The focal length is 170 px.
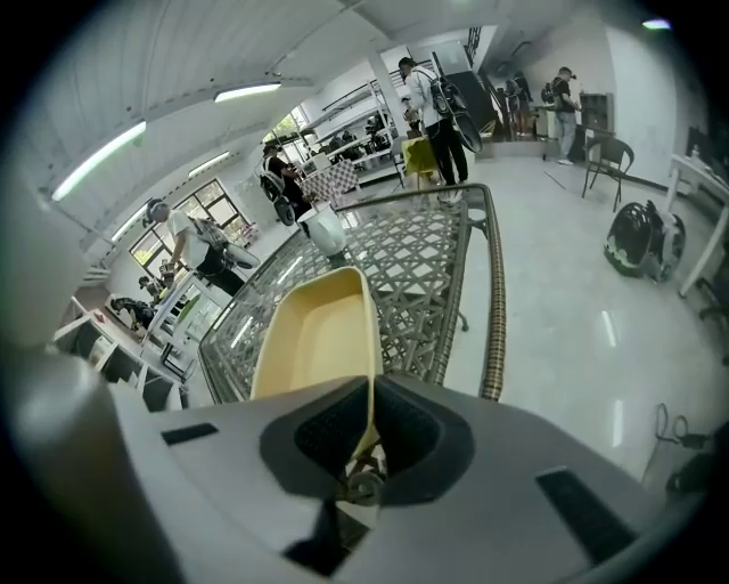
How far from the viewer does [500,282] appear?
0.555 feet

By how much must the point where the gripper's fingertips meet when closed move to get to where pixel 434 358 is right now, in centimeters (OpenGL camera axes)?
(7.2, -1.6, -5.2)

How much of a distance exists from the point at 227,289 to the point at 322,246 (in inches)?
65.72

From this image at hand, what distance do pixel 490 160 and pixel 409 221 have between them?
3757 millimetres

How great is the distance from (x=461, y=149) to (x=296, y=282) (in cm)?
240.0

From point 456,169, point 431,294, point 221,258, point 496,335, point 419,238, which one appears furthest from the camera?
point 456,169

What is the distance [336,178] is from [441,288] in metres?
2.822

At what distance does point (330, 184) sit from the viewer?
233.6 centimetres

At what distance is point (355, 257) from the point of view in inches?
13.42

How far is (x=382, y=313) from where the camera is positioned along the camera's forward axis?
0.223m

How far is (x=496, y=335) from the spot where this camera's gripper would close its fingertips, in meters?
0.128

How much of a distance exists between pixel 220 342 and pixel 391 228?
49.3 cm

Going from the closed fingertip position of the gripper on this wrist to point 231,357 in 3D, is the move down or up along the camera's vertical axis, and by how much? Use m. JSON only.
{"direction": "down", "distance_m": 0.088}

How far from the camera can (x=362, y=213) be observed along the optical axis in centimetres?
47.8

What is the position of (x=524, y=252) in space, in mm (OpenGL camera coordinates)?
(1039, 249, -907)

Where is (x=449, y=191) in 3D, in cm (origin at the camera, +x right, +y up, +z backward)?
(19.4, 24.1, -36.4)

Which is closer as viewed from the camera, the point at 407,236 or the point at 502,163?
the point at 407,236

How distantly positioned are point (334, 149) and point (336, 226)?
171.59 inches

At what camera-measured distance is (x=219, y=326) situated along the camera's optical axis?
38.0 cm

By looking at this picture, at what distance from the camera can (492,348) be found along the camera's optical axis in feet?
0.427

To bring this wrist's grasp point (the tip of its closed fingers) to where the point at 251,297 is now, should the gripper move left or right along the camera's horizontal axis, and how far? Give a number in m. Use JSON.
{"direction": "left", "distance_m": 0.317}

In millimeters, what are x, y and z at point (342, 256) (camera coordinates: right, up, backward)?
(-59, 72, -362)

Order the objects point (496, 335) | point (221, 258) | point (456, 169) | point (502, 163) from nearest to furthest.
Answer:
point (496, 335), point (221, 258), point (456, 169), point (502, 163)

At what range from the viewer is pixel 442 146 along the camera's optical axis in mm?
1507

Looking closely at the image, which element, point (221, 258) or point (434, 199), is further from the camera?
point (221, 258)

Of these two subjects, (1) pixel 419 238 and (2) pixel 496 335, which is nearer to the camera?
(2) pixel 496 335

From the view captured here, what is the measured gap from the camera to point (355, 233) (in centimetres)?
41.4
